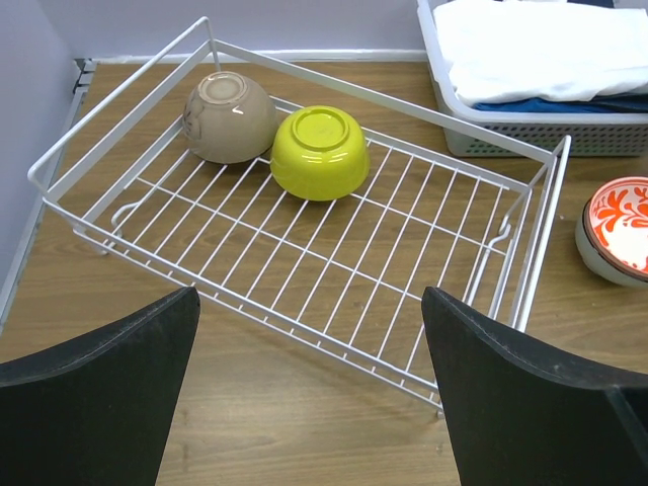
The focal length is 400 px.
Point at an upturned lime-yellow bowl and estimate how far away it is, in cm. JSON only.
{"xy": [321, 152], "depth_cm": 39.7}
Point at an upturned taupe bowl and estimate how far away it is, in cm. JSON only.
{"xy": [230, 118], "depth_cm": 41.9}
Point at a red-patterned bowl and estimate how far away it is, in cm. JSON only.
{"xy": [620, 228], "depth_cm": 43.2}
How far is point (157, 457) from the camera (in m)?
0.115
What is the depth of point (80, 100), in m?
0.582
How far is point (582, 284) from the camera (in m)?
0.435
